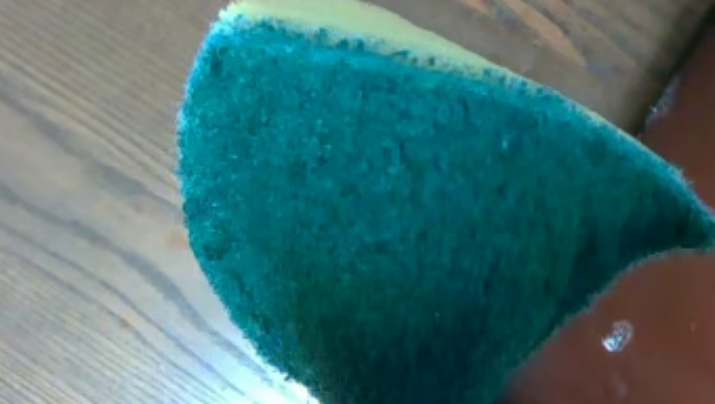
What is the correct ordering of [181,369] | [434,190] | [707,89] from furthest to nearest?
1. [181,369]
2. [707,89]
3. [434,190]

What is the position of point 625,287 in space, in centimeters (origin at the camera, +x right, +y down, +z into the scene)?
(14.7, 4.7, 36.5)

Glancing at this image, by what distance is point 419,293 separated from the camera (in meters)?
0.068

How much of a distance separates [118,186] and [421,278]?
405 millimetres

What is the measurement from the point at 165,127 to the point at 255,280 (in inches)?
14.98

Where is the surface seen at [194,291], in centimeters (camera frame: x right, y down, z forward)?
(-10.0, 5.5, 43.1)

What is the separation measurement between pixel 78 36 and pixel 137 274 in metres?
0.155

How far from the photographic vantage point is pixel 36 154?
0.454m

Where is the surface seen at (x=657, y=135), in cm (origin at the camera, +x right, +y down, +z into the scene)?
(16.2, -3.6, 35.9)

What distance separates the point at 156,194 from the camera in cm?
43.5

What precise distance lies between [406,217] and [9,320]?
465 millimetres

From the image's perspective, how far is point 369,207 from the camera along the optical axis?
2.63 inches

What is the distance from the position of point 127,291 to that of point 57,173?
8.8 cm

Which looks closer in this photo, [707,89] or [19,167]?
[707,89]

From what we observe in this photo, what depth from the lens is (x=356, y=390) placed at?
0.071m

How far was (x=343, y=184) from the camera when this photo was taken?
0.219ft

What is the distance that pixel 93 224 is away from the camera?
17.54 inches

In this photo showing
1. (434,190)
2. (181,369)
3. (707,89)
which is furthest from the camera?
(181,369)

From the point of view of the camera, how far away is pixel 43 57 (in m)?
0.452

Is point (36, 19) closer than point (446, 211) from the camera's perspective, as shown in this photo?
No

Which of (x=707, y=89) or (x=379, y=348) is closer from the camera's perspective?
(x=379, y=348)

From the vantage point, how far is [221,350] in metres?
0.428
